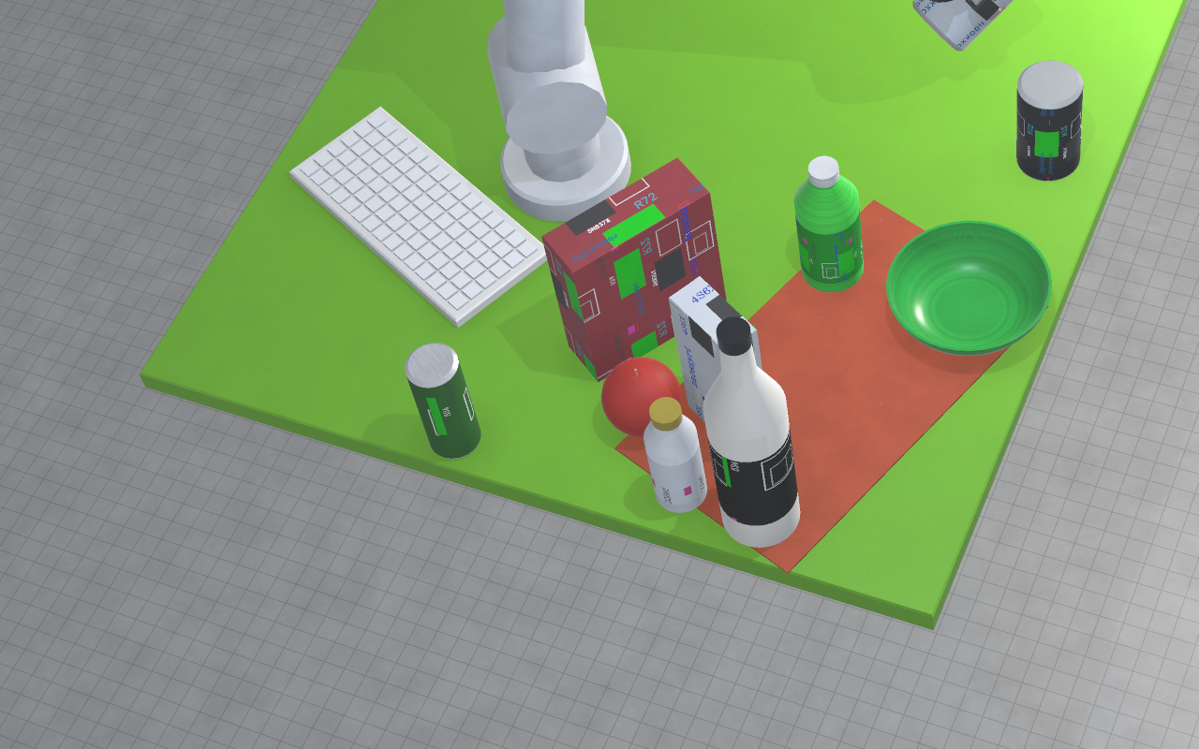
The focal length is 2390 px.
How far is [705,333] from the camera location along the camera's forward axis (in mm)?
2225

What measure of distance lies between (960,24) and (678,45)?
35.6 cm

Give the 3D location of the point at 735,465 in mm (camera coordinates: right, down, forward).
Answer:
(124, 83, 2183)

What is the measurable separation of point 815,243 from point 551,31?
13.34 inches

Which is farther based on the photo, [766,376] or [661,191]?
[661,191]

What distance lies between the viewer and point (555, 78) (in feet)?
7.899

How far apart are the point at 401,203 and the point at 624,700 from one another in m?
0.961

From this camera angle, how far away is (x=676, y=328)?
228.7 centimetres

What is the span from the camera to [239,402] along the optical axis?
8.150 feet

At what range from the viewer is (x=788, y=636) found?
3.293 metres

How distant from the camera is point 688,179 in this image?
91.96 inches

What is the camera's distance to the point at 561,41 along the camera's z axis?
2.386 meters

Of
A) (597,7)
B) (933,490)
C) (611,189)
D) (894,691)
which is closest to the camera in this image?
(933,490)

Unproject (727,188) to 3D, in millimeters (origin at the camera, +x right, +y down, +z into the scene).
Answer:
(137, -199, 2562)

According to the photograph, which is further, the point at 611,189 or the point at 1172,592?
the point at 1172,592

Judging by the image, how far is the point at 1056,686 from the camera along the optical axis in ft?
10.480

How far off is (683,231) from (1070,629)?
1.163 meters
